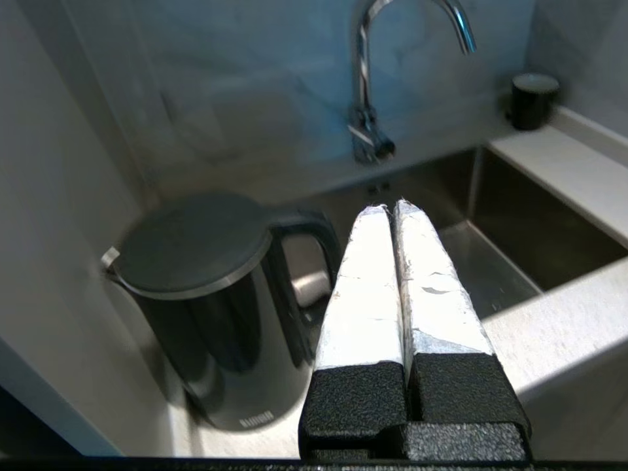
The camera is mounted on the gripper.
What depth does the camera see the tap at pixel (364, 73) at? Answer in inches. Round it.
29 in
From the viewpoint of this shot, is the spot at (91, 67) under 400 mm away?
no
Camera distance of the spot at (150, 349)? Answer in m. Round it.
0.47 m
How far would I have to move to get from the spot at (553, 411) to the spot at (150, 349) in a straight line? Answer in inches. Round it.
22 in
